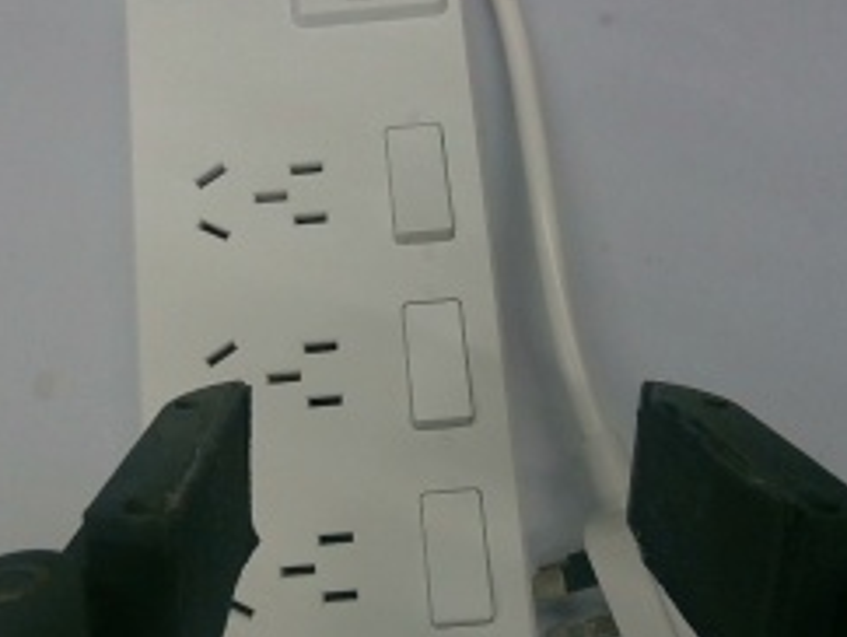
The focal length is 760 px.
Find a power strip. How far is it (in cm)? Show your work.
Position in the image: (316, 267)
Edge pixels: (146, 389), (502, 370)
Size in pixels = sqrt((502 - 146)**2 + (389 - 370)**2) = 357 px
Actual size ~ 8.3 cm
Distance from the camera = focal length * actual size / size in pixels = 760 * 8.3 / 357 = 17.7 cm
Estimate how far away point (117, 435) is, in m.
0.202
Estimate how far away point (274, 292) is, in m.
0.180
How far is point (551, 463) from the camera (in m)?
0.197
